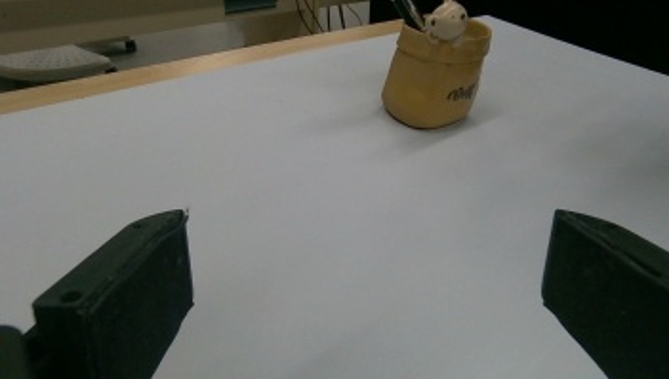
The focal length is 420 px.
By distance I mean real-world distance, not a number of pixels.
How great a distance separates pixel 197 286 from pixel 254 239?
46mm

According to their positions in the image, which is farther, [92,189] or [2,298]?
[92,189]

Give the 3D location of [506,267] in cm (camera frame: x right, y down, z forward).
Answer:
(10.1, 4.6, 24.4)

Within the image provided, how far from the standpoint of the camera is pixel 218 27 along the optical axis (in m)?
2.36

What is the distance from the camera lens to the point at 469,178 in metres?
0.32

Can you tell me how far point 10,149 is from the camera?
0.30 m

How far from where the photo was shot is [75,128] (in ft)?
1.08

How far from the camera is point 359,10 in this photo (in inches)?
76.17

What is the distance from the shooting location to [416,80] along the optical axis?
347 millimetres

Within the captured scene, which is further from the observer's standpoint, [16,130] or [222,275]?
[16,130]

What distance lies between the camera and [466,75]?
34.5 cm

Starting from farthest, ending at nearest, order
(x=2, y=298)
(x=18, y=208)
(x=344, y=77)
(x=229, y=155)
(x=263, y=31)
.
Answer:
(x=263, y=31) → (x=344, y=77) → (x=229, y=155) → (x=18, y=208) → (x=2, y=298)

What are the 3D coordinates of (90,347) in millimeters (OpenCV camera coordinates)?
(-37, 24, 60)

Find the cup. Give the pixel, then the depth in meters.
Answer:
(435, 77), 0.338 meters

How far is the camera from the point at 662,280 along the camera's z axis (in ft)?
0.22

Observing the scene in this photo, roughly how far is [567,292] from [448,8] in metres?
0.27

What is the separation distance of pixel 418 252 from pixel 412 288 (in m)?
0.03

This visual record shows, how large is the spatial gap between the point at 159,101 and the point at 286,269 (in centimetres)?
23.3
